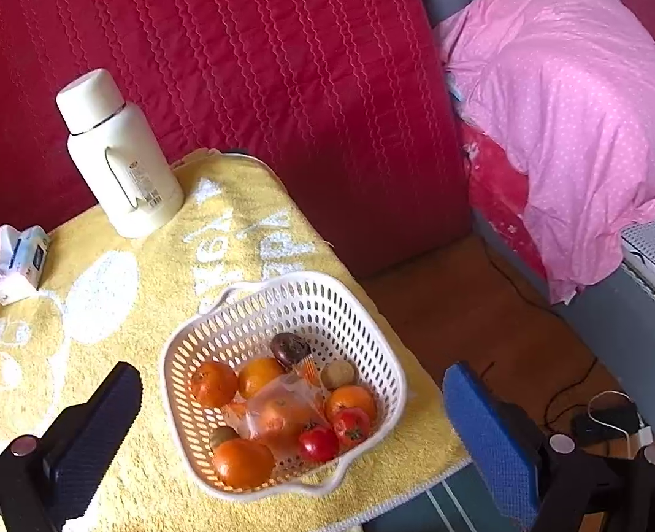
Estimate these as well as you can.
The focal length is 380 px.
The thin plastic bag at (278, 410) — depth? (Unit: centimetres) Number only.
=> 26.8
From where the camera is, is the dark brown fruit at (289, 349) the more distant one compared to the yellow towel at (146, 324)?
=> no
Which would the camera see as farther away: pixel (551, 172) or the white basket at (372, 342)?
=> pixel (551, 172)
When you look at this picture and think about how far things are from the camera, which would you say is nearer, pixel (347, 516) or pixel (159, 92)?
=> pixel (347, 516)
How far away from the viewer does pixel (460, 210) sit? (Unit: centimetres) Number only.
=> 130.3
What distance is there between the thin plastic bag at (278, 410) and the yellow towel at (146, 324)? (Unit: centimetres) Number only.
=> 22.6
How far is it from the dark brown fruit at (289, 349) over to pixel (465, 238)? (Unit: centimetres) Number only.
=> 121.0
Checking: how far is pixel (360, 381) from my camera right now? (Unit: centimetres) Number only.
=> 31.2
